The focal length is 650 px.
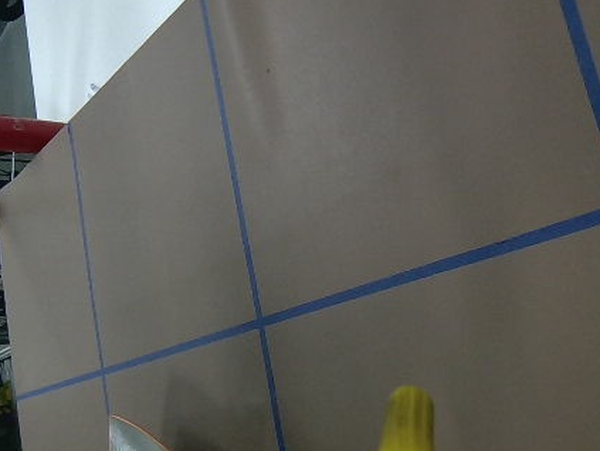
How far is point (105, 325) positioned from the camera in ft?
3.202

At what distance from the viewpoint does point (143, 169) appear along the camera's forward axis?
0.884 meters

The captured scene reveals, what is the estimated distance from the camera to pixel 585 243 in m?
0.427

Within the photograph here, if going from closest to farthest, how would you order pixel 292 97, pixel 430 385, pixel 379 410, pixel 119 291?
1. pixel 430 385
2. pixel 379 410
3. pixel 292 97
4. pixel 119 291

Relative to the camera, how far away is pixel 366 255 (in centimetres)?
57.7

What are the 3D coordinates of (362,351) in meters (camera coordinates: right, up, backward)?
(0.056, -0.113, -0.581)

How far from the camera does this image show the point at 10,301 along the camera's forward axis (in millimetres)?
1285

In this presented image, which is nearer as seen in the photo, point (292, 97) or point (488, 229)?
point (488, 229)

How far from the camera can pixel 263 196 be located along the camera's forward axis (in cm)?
69.1

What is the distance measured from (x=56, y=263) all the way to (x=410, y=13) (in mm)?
793

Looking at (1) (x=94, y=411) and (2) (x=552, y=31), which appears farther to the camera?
(1) (x=94, y=411)

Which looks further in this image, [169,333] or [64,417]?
[64,417]

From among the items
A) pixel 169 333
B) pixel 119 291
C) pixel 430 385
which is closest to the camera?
pixel 430 385

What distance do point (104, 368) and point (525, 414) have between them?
0.697m

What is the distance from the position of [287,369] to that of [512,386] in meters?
0.259

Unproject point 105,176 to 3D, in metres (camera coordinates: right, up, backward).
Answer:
(-0.281, 0.070, -0.972)

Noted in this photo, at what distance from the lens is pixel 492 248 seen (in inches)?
18.94

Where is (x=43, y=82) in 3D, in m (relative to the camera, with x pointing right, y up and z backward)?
(-0.540, 0.299, -1.428)

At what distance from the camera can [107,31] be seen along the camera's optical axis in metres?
1.197

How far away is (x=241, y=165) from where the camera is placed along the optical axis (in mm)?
719

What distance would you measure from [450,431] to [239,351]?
11.30 inches

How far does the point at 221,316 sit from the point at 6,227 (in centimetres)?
73.9

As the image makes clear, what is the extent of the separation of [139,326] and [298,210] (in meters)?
0.364
